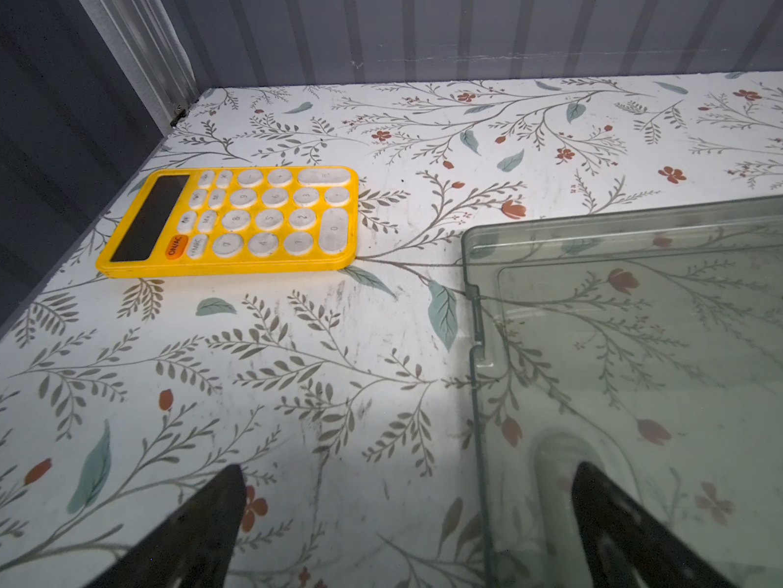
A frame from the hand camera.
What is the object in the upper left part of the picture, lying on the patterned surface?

A yellow calculator

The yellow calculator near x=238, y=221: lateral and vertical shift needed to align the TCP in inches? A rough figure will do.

left 4, up 1

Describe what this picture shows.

A yellow calculator with round white keys and a clear greenish plastic container or lid sit on a white surface with a leaf and flower pattern, with dark striped walls behind and dark gripper fingers at the bottom.

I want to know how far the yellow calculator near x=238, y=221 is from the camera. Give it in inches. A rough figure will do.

8

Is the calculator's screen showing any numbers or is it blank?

It looks blank

